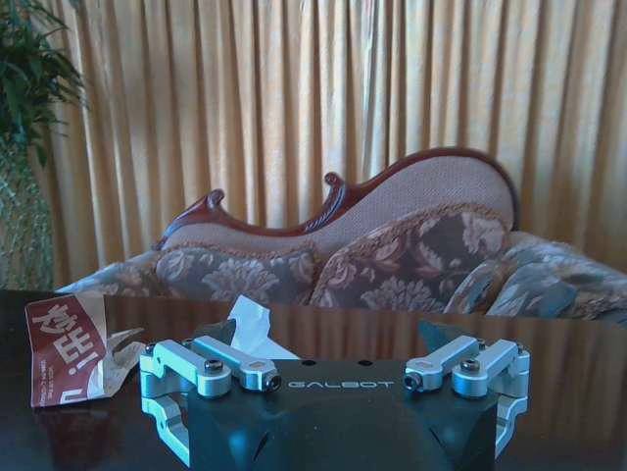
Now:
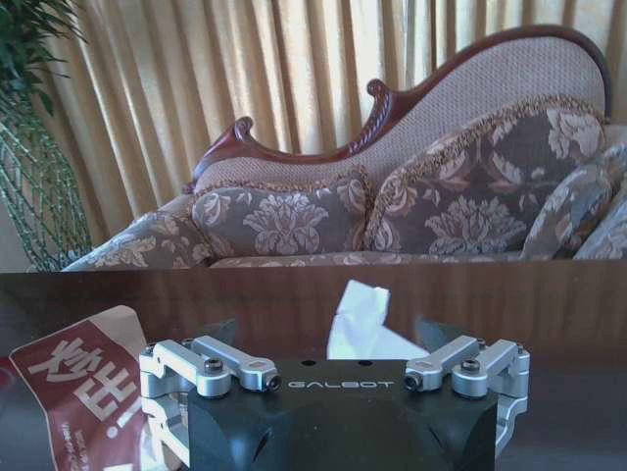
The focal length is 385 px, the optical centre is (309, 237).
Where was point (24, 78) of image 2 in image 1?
[26, 133]
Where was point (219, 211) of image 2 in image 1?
[182, 268]
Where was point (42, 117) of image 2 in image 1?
[34, 167]
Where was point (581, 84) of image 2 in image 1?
[492, 197]
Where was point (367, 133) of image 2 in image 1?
[322, 216]
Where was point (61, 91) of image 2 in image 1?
[55, 147]
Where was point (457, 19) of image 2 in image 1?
[406, 133]
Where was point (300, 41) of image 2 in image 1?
[276, 133]
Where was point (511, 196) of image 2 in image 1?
[434, 280]
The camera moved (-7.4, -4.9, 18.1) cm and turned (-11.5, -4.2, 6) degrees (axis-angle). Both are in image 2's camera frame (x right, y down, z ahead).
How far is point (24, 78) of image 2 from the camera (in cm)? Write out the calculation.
In image 1: (26, 133)
Lens distortion: small
Corrected for the turn = (26, 133) rotated by (11.5, 4.2, -6) degrees = (37, 83)
Shift in x = 37 - 24 = 13 px
Pixels from centre = 37 - 309 = -272 px
Depth = (focal length × move right - pixels from centre × move ahead) / shift = (385 × (-7.4) - (-272) × 18.1) / 13 = (-2849 - (-4923.2)) / 13 = 2074.2 / 13 = 159.6 cm
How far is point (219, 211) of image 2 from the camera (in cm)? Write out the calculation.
In image 1: (182, 268)
Lens distortion: small
Corrected for the turn = (182, 268) rotated by (11.5, 4.2, -6) degrees = (212, 202)
Shift in y = 202 - 211 = -9 px, too small to triangulate
Depth by eye ≈ 145.6 cm
